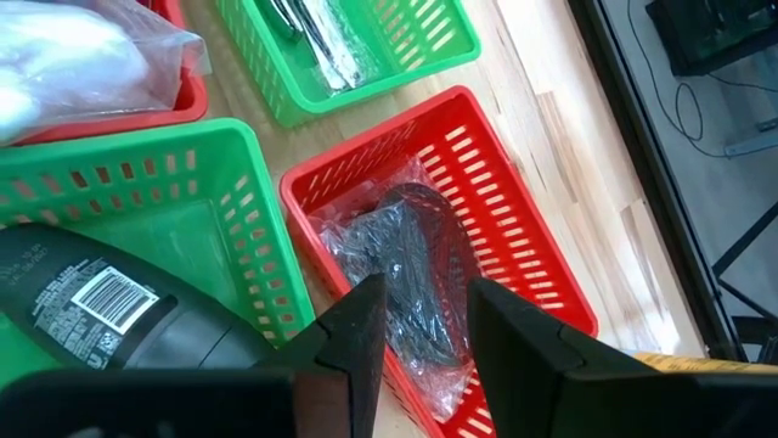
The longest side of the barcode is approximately 2.2 cm.
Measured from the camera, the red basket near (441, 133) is 21.5 cm away.
